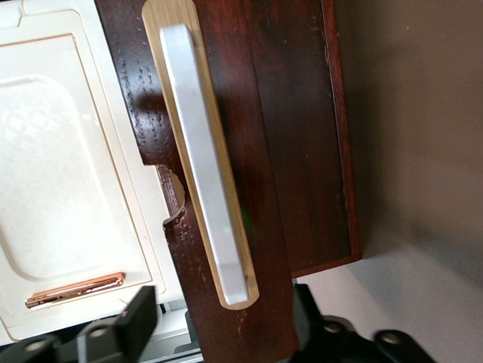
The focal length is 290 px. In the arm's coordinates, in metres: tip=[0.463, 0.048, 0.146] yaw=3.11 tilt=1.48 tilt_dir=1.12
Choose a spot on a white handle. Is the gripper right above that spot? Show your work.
White handle: at (176, 43)
Where the gripper would land: (480, 216)
Gap right in the picture ≈ -0.112 m
Gap up in the picture ≈ 0.054 m
Picture right, in the arm's axes = (cos(yaw), sin(yaw)) = (cos(3.11), sin(3.11)) = (-1.000, 0.032)
Picture up, in the arm's axes = (-sin(yaw), cos(yaw)) = (-0.032, -1.000)
Move = gap right × picture right + gap up × picture up = -0.112 × (-1.000, 0.032) + 0.054 × (-0.032, -1.000) = (0.110, -0.058) m
Target = tip + move = (0.463, 0.048) + (0.110, -0.058) = (0.573, -0.010) m
Distance to move = √(0.110² + (-0.058)²) = 0.124 m
Lined up (within 0.02 m)? 0.124 ≥ 0.02, so no
